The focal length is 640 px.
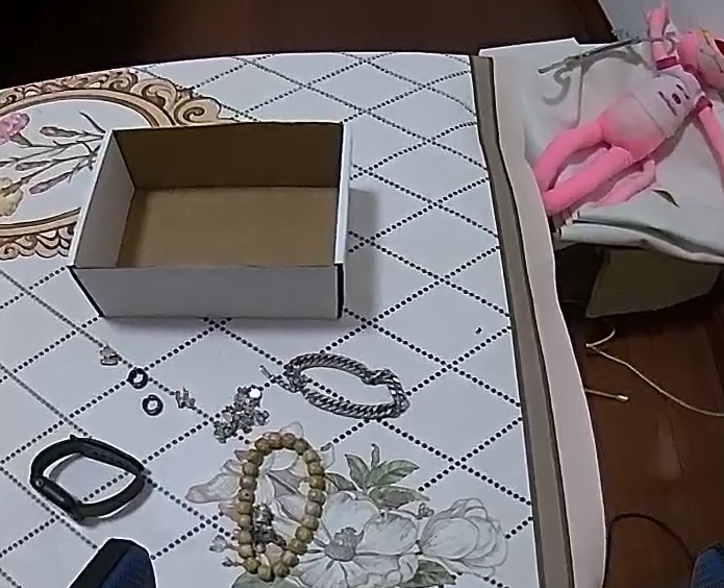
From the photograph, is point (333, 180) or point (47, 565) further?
point (333, 180)

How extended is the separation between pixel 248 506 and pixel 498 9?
1.276 meters

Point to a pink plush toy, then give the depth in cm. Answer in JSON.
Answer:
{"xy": [637, 128], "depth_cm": 84.7}

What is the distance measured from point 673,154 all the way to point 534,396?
0.618 metres

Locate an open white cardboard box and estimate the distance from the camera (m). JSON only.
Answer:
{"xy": [219, 233], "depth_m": 0.482}

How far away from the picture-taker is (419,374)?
0.434 meters

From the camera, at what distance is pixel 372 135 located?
537 mm

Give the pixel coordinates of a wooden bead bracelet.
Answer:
(278, 504)

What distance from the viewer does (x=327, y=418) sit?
16.44 inches

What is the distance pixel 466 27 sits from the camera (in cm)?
129.1

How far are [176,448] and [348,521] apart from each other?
122 millimetres

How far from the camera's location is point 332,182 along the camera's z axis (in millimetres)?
500

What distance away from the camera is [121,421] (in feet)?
1.352

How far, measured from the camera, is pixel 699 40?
2.561ft

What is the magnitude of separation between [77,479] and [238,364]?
137 mm

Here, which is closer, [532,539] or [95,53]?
[532,539]

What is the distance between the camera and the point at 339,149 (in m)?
0.470

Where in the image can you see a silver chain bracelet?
[346, 385]

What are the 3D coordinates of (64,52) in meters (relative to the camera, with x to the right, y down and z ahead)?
(-0.655, -0.536, 1.237)

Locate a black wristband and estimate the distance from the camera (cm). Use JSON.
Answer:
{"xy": [86, 475], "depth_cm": 39.2}

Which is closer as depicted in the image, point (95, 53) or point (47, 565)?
point (47, 565)

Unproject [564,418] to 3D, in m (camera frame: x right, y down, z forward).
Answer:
(0.140, 0.086, 0.428)
